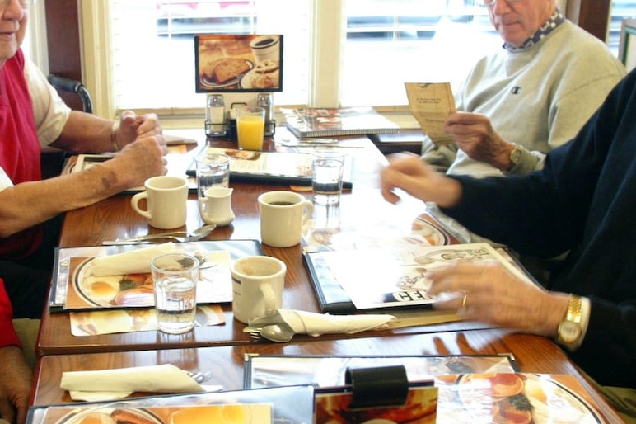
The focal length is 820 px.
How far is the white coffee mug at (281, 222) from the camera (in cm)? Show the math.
Opposite edges: (283, 190), (283, 248)
Physical size parallel to the image plane ≈ 11.1 cm
Apparent size = 248 − 190 = 58 px
Distance from the camera = focal length × physical size / apparent size = 820 × 11.1 / 58 = 156.9 cm
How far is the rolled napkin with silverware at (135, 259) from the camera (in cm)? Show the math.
Opposite edges: (90, 272), (181, 251)
Physical size parallel to the image plane ≈ 16.8 cm
Apparent size = √((181 − 90)² + (272 − 251)²) = 93 px
Distance from the camera = focal length × physical size / apparent size = 820 × 16.8 / 93 = 148.1 cm
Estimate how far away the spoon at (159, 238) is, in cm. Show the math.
Opposite edges: (106, 245), (216, 227)
Physical size parallel to the image plane ≈ 22.7 cm
Apparent size = √((216 − 106)² + (245 − 227)²) = 111 px
Distance from the camera = focal length × physical size / apparent size = 820 × 22.7 / 111 = 167.7 cm
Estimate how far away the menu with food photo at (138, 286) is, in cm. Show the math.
Opposite edges: (55, 262), (262, 253)
Physical size parallel to the image plane ≈ 37.1 cm
Apparent size = √((262 − 55)² + (262 − 253)²) = 207 px
Distance from the camera = focal length × physical size / apparent size = 820 × 37.1 / 207 = 147.0 cm
